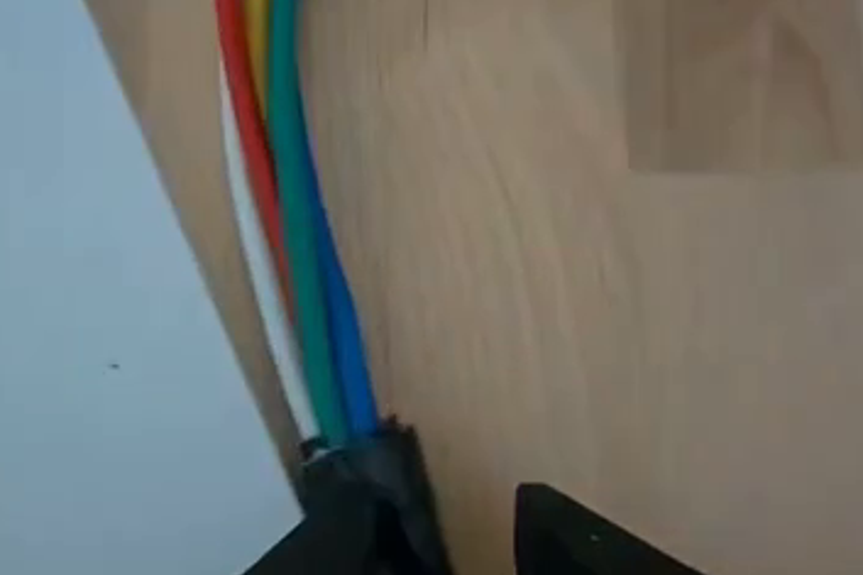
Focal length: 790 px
Input: Does the hand's line of travel pass the white strip at pixel (x=123, y=500) at a distance of 30 millimetres or less?
A) Yes
B) No
Output: B
Input: Determine if the end effector, advanced 40 millimetres along its pointing direction, would still be short of the white strip at pixel (x=123, y=500).
A) Yes
B) No
Output: B
